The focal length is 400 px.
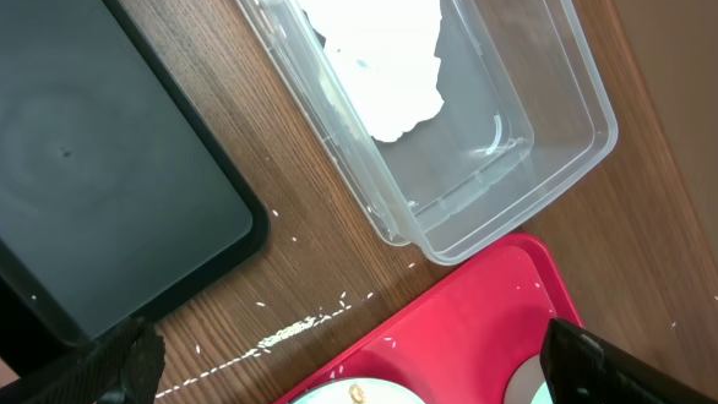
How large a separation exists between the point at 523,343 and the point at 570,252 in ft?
0.359

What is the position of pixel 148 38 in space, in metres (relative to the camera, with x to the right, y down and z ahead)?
(-0.158, -0.123, 0.293)

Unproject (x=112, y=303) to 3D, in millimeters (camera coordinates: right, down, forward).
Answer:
(-186, 76, 295)

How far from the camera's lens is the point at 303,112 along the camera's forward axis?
1.091 ft

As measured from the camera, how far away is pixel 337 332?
1.164 ft

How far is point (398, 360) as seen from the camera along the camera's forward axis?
14.75 inches

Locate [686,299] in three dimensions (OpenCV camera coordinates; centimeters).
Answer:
(40.5, 12.0, 49.4)

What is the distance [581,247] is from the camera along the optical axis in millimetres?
436

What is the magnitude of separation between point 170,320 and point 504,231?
0.862ft

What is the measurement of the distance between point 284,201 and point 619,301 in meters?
0.400

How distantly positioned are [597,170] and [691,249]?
182 mm

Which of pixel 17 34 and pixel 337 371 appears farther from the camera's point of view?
pixel 337 371

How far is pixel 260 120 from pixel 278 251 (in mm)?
110

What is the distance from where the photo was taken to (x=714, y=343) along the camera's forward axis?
0.515m

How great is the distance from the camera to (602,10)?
42.4 centimetres

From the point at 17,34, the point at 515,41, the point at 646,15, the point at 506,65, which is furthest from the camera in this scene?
the point at 646,15

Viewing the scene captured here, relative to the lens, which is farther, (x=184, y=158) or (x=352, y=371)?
(x=352, y=371)

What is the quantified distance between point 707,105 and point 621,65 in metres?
0.143

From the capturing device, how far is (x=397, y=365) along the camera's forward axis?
1.229 ft

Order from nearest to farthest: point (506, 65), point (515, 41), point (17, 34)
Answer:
point (17, 34) → point (515, 41) → point (506, 65)

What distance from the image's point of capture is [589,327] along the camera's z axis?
448 mm

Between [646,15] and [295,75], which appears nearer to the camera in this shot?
[295,75]

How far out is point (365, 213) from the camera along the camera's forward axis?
1.165 feet
